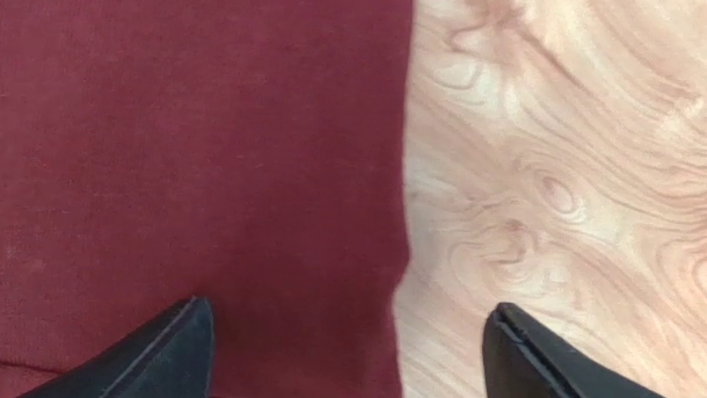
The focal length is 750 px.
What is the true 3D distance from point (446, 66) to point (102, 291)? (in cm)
Close to 8.5 cm.

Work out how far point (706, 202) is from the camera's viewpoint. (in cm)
Close to 20.8 cm.

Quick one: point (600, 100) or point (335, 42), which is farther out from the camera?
Point (600, 100), it's more distant.

